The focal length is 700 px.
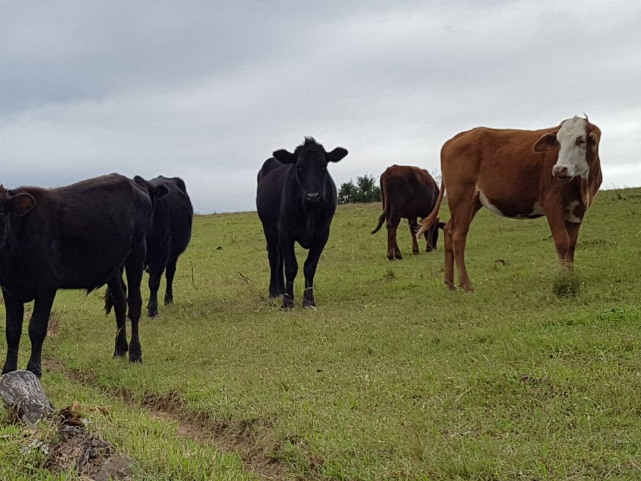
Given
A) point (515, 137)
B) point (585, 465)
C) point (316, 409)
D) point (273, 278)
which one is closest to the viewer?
point (585, 465)

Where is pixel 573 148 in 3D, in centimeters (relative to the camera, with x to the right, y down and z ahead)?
(329, -120, 924)

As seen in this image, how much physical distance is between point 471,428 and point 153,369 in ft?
12.3

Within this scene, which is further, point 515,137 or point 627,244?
point 627,244

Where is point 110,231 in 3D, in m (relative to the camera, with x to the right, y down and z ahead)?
(-2.26, -0.09, 7.52)

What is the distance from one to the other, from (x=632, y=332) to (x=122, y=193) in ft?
18.1

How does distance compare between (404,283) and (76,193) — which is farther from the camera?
(404,283)

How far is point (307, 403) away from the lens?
17.5 feet

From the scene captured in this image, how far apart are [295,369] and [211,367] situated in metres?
1.03

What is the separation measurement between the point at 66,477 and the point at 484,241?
14020 millimetres

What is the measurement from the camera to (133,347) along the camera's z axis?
308 inches

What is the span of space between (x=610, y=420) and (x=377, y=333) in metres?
3.40

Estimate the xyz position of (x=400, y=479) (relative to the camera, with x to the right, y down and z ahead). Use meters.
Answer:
(0.44, 1.30, 3.90)

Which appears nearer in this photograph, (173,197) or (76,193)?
(76,193)

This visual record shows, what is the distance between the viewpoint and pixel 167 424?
522cm

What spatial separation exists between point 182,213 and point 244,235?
457 inches

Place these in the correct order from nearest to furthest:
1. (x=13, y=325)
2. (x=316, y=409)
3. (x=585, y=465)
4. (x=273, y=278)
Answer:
(x=585, y=465) → (x=316, y=409) → (x=13, y=325) → (x=273, y=278)

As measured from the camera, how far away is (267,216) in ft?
43.3

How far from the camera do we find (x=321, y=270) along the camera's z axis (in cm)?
1544

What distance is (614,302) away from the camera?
7.95m

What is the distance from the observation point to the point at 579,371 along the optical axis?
17.9 ft

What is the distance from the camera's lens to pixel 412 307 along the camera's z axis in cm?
948

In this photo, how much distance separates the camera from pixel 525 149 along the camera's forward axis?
10097mm
